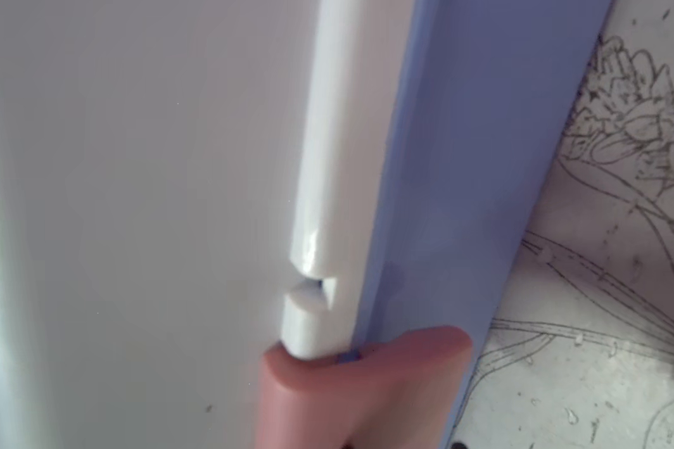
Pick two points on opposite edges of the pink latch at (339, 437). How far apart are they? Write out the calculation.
Real size ≈ 4.8 cm
Edge pixels: (254, 448), (446, 425)
Size in pixels = √((446 - 254)² + (448 - 425)²) = 193 px
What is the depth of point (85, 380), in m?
0.068
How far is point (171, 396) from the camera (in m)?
0.079
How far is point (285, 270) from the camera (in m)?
0.080
